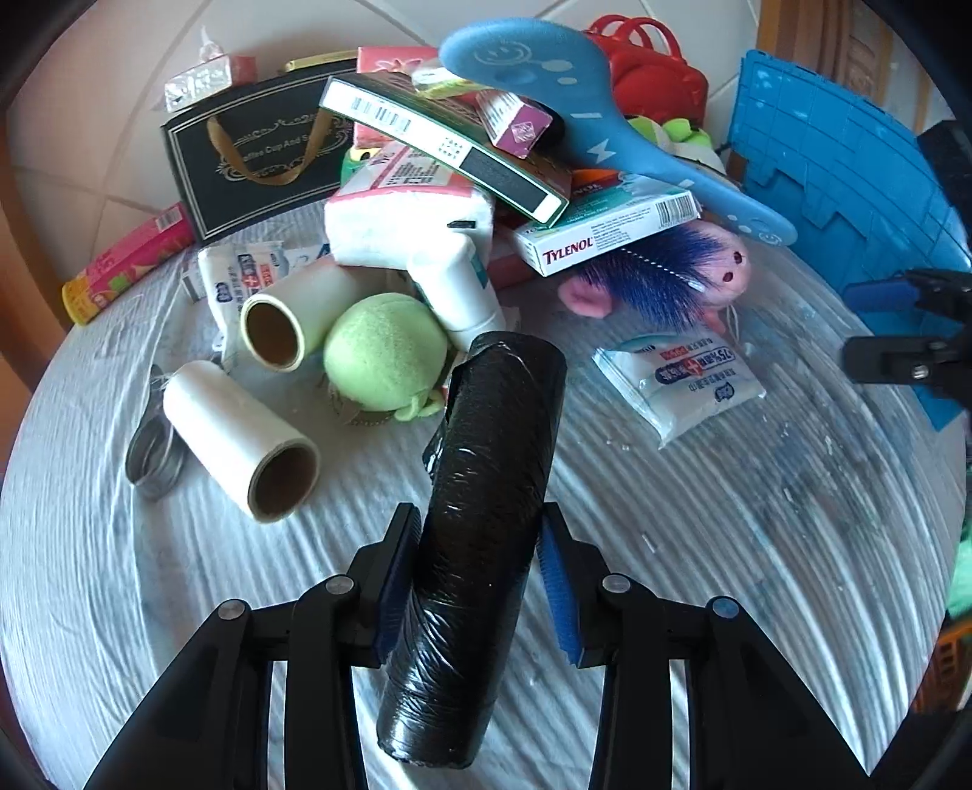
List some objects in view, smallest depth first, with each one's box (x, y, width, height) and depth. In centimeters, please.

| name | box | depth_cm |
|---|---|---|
| white plastic film roll | [163, 360, 157, 162] | 15.8 |
| green plush ball | [323, 293, 125, 128] | 17.4 |
| white plastic film roll | [408, 232, 97, 119] | 17.8 |
| white plastic film roll | [241, 256, 147, 116] | 18.4 |
| purple pink plush toy | [558, 221, 192, 113] | 19.3 |
| white wet wipes packet | [593, 328, 172, 119] | 19.9 |
| white wet wipes packet | [199, 242, 91, 128] | 20.2 |

